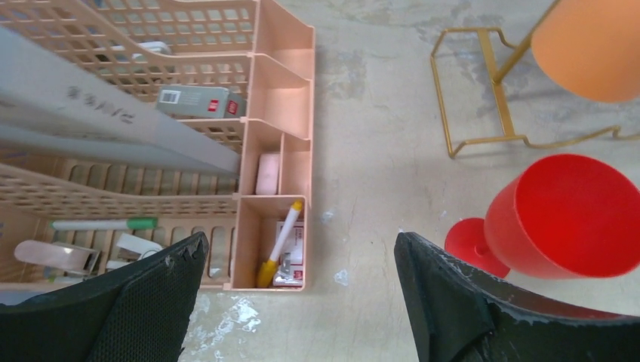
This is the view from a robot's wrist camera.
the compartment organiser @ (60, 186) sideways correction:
Left 21.3 cm
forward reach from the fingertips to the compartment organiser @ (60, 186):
9.8 cm
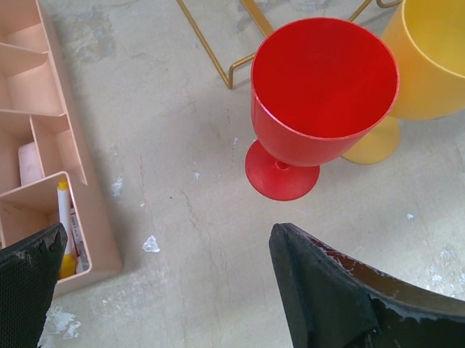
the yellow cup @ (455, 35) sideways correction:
Right 20.0 cm
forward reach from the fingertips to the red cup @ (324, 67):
13.5 cm
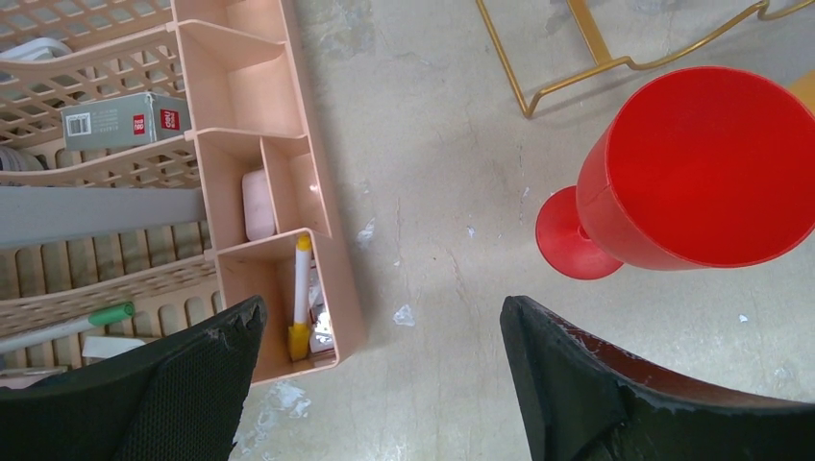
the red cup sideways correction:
Right 16.0 cm
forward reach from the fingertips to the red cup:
8.4 cm
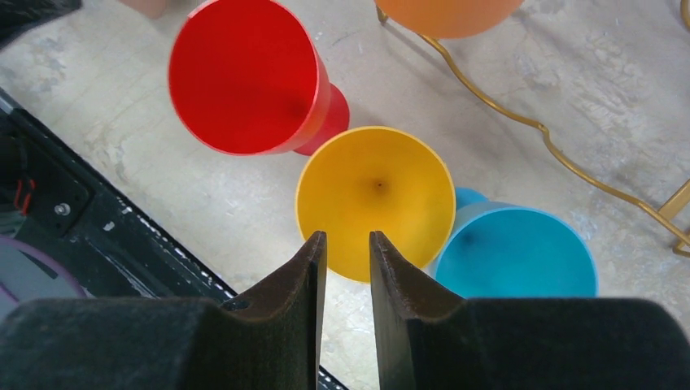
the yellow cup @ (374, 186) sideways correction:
Right 2.1 cm
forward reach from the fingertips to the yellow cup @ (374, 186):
11.0 cm
